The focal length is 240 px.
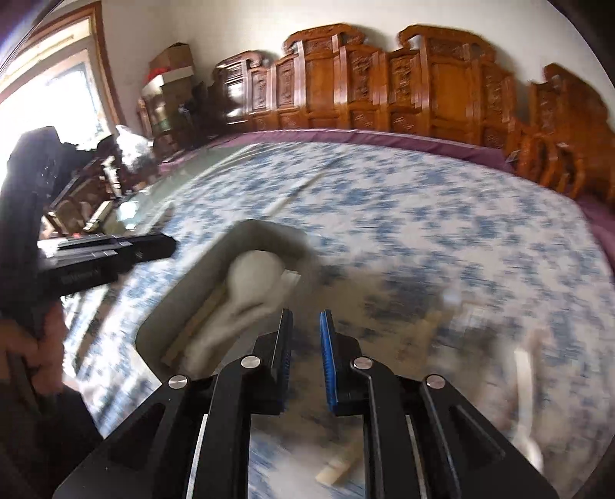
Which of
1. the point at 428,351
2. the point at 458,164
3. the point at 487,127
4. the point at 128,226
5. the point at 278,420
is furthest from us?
the point at 487,127

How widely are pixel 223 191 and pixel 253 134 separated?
1121 mm

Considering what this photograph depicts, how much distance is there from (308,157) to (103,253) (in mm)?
554

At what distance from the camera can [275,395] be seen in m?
0.062

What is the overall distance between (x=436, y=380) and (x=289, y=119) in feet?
5.073

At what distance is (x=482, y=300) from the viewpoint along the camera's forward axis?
8.36 inches

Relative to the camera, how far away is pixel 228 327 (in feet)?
0.719

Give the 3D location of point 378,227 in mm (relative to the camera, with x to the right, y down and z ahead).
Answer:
(104, -46, 329)

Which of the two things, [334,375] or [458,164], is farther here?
[458,164]

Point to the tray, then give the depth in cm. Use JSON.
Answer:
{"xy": [180, 296], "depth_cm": 23.7}

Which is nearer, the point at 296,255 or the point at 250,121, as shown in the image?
the point at 296,255

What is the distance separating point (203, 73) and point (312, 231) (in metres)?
2.027

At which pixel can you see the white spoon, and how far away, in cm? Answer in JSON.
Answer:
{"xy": [253, 276], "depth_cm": 25.7}

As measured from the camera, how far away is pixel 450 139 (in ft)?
2.942

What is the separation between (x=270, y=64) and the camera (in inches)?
45.09

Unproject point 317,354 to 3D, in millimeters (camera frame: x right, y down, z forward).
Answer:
(11, 89, 211)

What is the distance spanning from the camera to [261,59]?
1147 millimetres

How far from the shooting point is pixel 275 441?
0.154 metres

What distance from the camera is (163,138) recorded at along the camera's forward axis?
1352mm
